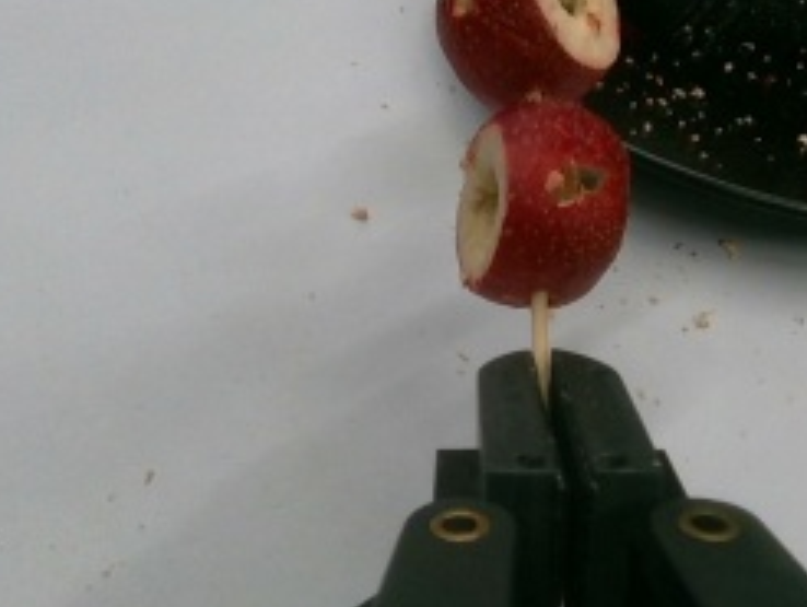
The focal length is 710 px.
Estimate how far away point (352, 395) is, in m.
0.152
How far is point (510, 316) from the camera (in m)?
0.169
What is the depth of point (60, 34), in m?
0.220
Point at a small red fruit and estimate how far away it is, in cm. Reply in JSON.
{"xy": [542, 198], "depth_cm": 8.4}
